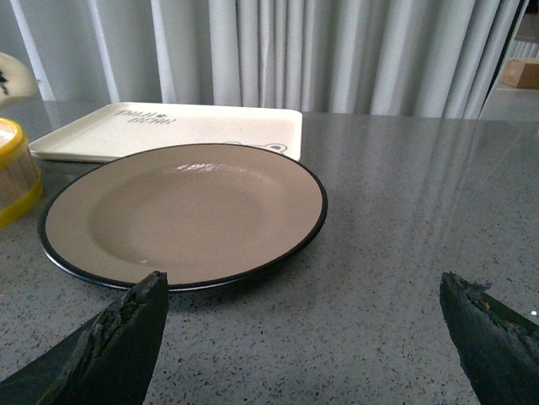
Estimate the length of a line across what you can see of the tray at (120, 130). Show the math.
Physical size ≈ 40.0 cm
Opposite edges: (49, 133), (300, 130)
Size in the image = √((300 − 49)² + (133 − 130)²) = 251 px
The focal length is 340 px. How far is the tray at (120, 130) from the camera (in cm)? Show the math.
Depth = focal length × physical size / size in the image = 340 × 40.0 / 251 = 54.2 cm
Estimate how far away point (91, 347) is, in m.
0.067
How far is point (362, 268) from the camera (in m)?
0.277
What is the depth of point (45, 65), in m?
0.699
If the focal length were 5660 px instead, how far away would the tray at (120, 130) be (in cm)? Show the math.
Depth = focal length × physical size / size in the image = 5660 × 40.0 / 251 = 902.0 cm
